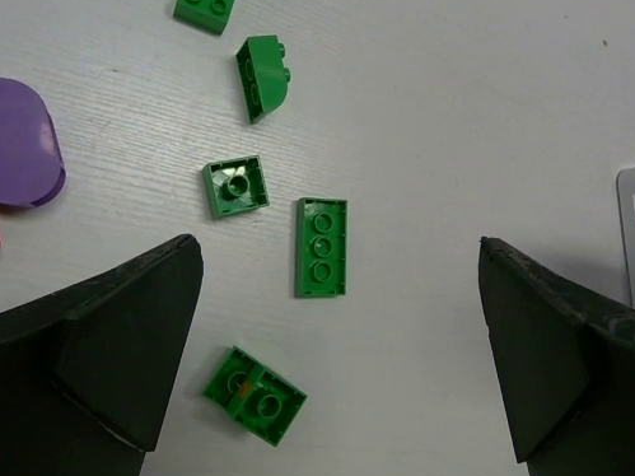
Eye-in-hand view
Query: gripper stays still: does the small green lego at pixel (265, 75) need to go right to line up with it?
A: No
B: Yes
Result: B: Yes
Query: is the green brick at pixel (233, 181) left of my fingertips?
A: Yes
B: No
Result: A: Yes
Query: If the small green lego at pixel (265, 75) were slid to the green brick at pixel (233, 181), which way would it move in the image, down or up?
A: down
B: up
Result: A: down
